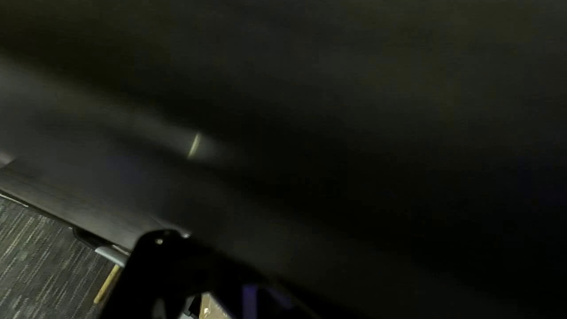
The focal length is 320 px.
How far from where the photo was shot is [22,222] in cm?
160.3

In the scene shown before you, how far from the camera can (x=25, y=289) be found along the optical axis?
4.825 feet

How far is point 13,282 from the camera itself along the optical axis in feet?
4.901

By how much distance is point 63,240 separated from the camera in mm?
1553

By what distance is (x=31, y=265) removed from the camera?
4.994 ft

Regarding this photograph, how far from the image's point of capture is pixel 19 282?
1492mm

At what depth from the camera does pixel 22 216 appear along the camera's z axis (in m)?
1.612

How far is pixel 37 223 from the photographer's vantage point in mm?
1594

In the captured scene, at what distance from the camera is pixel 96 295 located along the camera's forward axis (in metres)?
1.452
